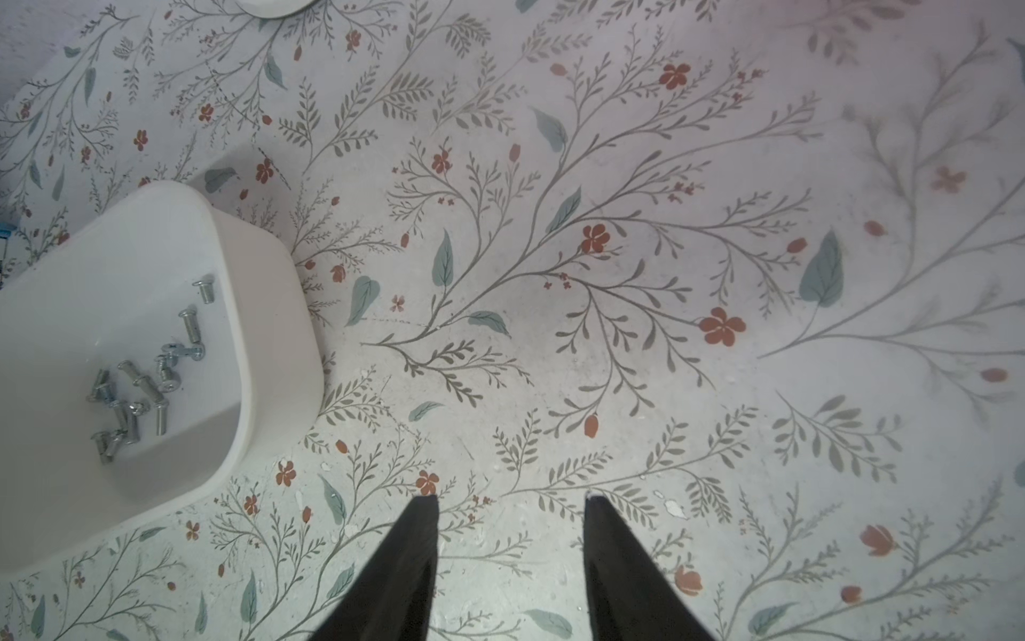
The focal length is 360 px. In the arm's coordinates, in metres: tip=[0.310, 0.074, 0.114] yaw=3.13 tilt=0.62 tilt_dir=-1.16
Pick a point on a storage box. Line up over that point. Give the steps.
Storage box: pixel (271, 333)
Where the gripper would land: (564, 433)
Offset right in the picture ≈ -0.150 m
Offset up in the picture ≈ 0.049 m
Picture right, in the arm's axes = (cos(yaw), sin(yaw)) = (cos(3.13), sin(3.13)) = (-1.000, 0.012)
Picture up, in the arm's axes = (-sin(yaw), cos(yaw)) = (-0.012, -1.000)
Move = offset right * picture right + offset up * picture up = -0.150 * (-1.000, 0.012) + 0.049 * (-0.012, -1.000) = (0.149, -0.051) m
Goal = tip + move = (0.310, 0.074) + (0.149, -0.051) = (0.459, 0.023) m
Distance to move = sqrt(0.149^2 + (-0.051)^2) = 0.157 m
Lined up before moving (within 0.02 m)? 0.157 >= 0.02, so no
